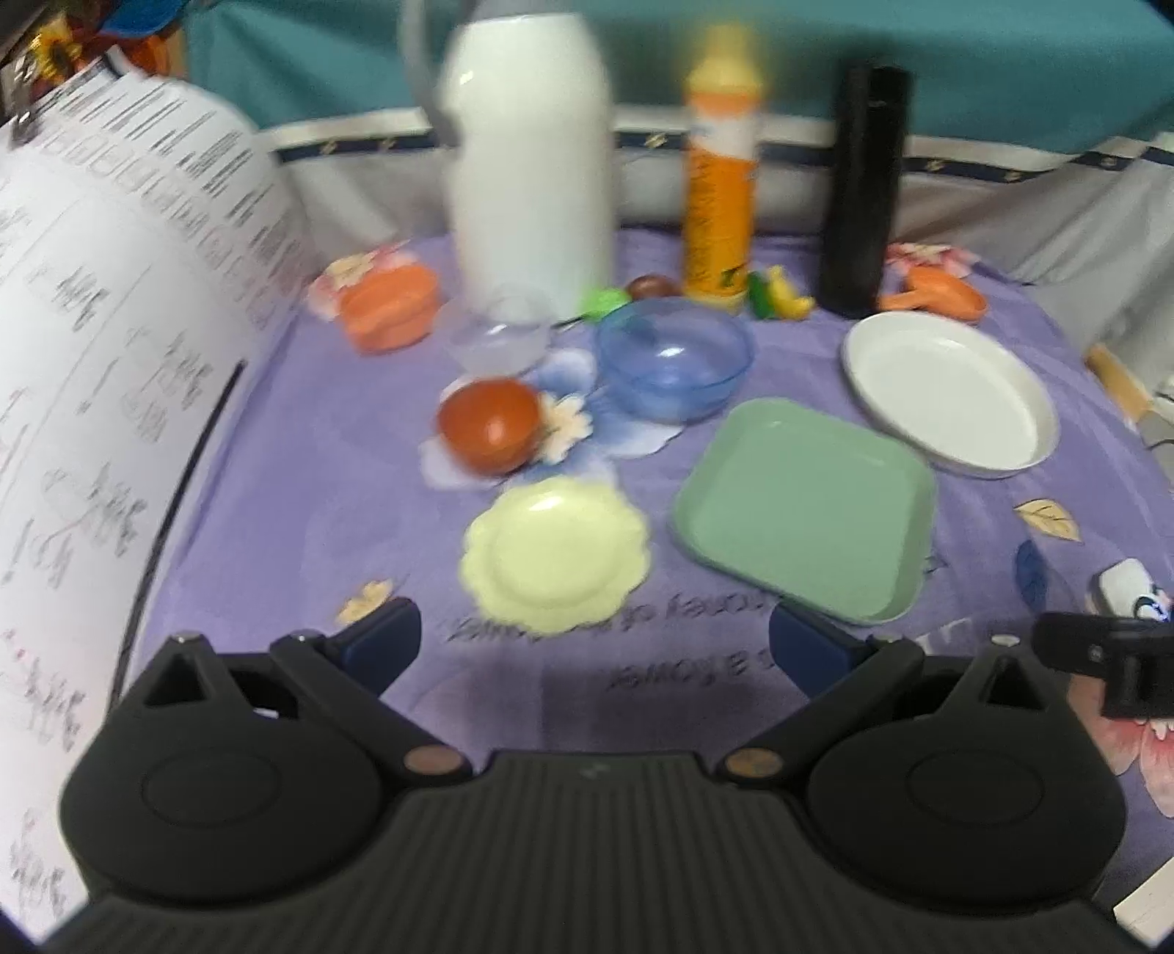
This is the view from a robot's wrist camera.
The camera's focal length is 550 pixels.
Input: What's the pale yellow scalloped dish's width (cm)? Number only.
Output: 10
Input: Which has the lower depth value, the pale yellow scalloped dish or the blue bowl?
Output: pale yellow scalloped dish
